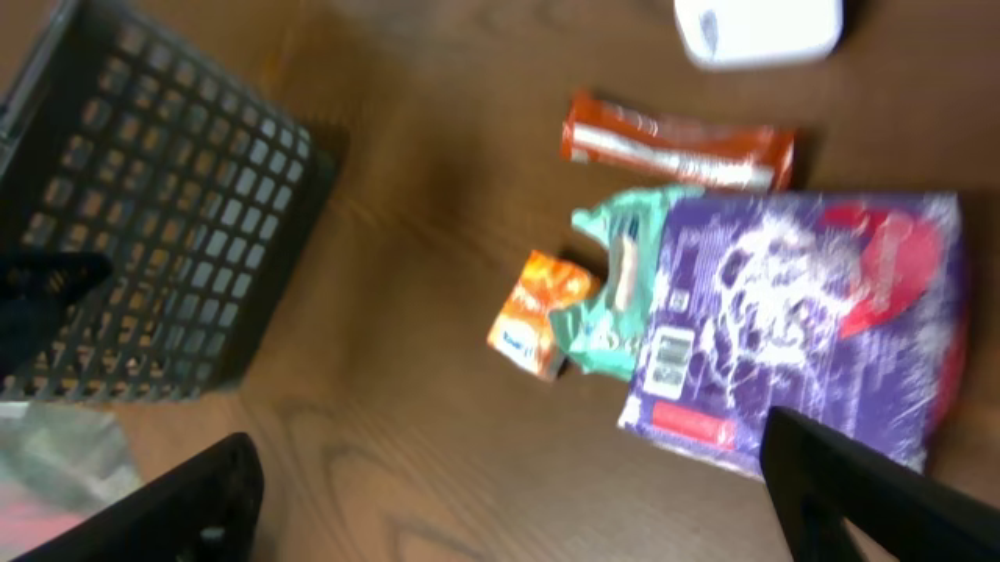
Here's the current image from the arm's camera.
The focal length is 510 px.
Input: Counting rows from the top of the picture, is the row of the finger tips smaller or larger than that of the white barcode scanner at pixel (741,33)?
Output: The row number is larger for the finger tips.
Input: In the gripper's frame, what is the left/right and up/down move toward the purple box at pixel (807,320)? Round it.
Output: The gripper should go 13 centimeters to the right and 3 centimeters down.
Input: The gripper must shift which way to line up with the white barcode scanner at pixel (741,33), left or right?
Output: Right, no doubt.
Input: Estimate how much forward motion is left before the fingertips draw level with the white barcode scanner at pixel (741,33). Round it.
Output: Something like 26 centimeters.
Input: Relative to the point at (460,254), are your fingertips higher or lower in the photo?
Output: In the photo, the fingertips appear lower than the point at (460,254).
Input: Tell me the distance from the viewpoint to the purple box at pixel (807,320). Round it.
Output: About 21 centimeters from the camera.
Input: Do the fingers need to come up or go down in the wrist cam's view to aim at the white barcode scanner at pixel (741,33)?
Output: Up, in its own frame.
